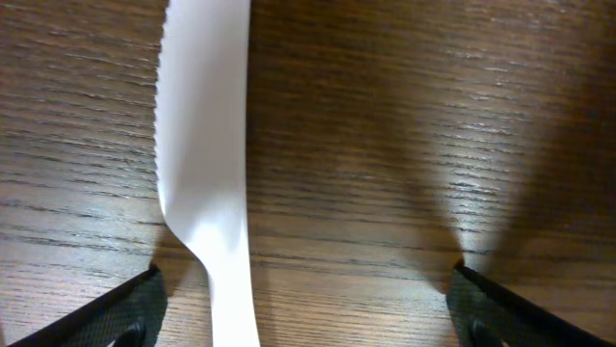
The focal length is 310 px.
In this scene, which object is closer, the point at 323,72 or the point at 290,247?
the point at 323,72

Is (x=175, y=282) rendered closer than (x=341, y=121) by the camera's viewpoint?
No

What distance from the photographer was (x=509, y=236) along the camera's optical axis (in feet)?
0.292

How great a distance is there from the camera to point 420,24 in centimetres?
6.5

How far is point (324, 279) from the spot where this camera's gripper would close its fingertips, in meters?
0.006

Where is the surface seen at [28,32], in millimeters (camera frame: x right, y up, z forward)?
(-60, 30, 66)

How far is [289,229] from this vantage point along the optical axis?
0.289 ft

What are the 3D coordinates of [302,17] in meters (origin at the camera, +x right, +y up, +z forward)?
(-0.001, 0.032, 0.064)

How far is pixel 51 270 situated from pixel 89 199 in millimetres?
32

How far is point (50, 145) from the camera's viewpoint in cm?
7.7

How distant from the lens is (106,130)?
0.247ft

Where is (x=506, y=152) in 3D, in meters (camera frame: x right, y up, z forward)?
(0.050, 0.005, 0.078)

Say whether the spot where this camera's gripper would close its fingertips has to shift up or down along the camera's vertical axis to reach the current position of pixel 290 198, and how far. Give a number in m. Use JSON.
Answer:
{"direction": "up", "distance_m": 0.027}

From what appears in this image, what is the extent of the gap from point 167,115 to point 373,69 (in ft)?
0.158

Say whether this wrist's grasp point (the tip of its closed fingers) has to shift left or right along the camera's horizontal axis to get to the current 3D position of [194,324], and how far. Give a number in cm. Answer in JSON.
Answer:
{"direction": "left", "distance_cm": 3.8}

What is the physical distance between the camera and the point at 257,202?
8.4 cm

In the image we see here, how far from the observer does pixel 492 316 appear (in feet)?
0.241

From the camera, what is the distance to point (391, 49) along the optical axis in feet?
0.221

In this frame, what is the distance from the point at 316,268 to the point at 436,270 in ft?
0.120

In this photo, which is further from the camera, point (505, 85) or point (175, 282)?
point (175, 282)

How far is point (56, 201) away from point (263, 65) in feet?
0.224

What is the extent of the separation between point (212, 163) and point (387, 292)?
67 mm

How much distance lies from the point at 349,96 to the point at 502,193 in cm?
5.0

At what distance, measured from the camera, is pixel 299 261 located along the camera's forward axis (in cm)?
9.3

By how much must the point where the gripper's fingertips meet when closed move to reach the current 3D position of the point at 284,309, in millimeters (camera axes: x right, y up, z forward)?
(-7, -11, 7)
